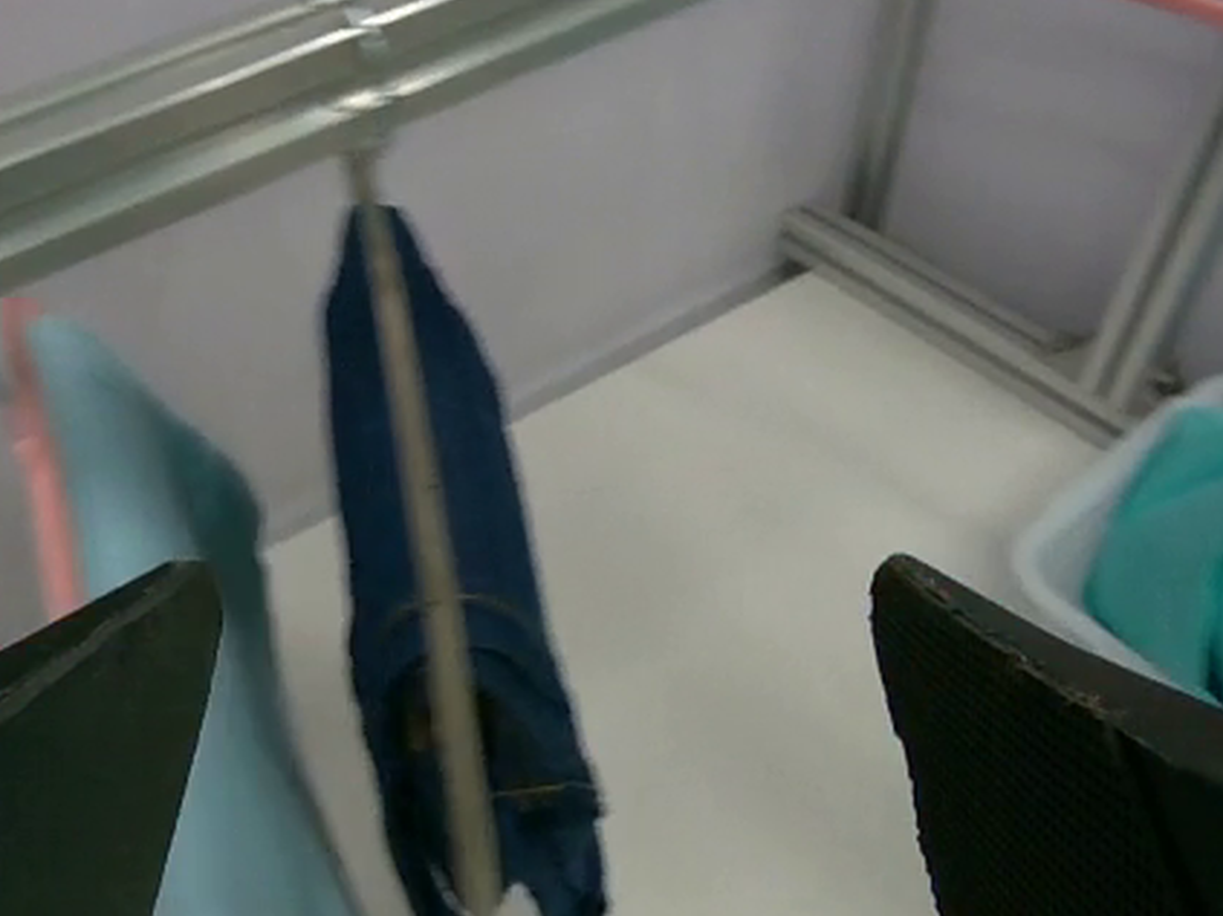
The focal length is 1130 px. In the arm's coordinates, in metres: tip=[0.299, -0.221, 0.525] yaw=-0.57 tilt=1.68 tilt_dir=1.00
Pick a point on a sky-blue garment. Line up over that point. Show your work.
Sky-blue garment: pixel (148, 501)
Spot straight below the gripper: below the picture
Error right in the picture ≈ -0.133 m
Error up in the picture ≈ 0.154 m
Picture right, in the arm's axes = (cos(yaw), sin(yaw)) = (cos(-0.57), sin(-0.57)) = (0.842, -0.540)
Picture up, in the arm's axes = (-sin(yaw), cos(yaw)) = (0.540, 0.842)
Move = error right · picture right + error up · picture up = -0.133 · (0.842, -0.540) + 0.154 · (0.540, 0.842) = (-0.029, 0.201) m
New position = tip + move = (0.299, -0.221) + (-0.029, 0.201) = (0.270, -0.020) m
Distance to move = √((-0.029)² + 0.201²) = 0.203 m
Already lined up (within 0.02 m)? 0.203 ≥ 0.02, so no
